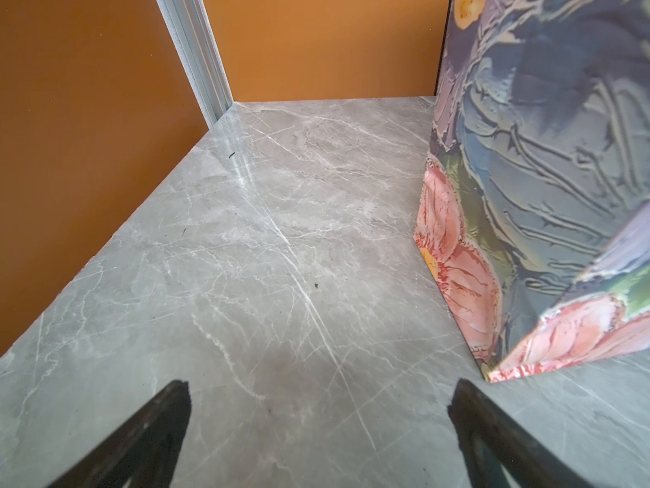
(1) Looking at this photo, is the spot at (200,70) or the spot at (510,247) farther from where the picture was taken?
Solution: the spot at (200,70)
(2) For the log: distance between the spot at (494,121) and the spot at (234,386)?
Solution: approx. 7.3 in
(3) Camera-to-spot at (471,32) range?
Solution: approx. 4.5 in
(4) Estimate depth: the spot at (234,386).
Solution: approx. 6.5 in
(5) Which lies at the greater depth: the spot at (549,28) or the spot at (494,121)?
Solution: the spot at (494,121)
